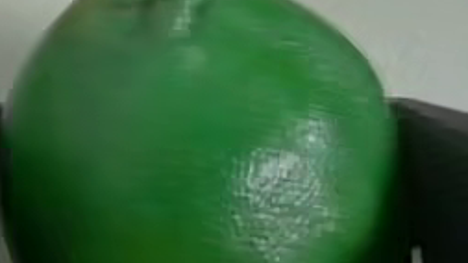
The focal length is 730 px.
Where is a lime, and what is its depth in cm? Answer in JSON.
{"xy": [208, 208], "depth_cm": 7.7}
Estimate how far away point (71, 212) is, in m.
0.082
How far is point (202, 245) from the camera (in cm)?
7.6
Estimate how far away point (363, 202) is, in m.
0.083
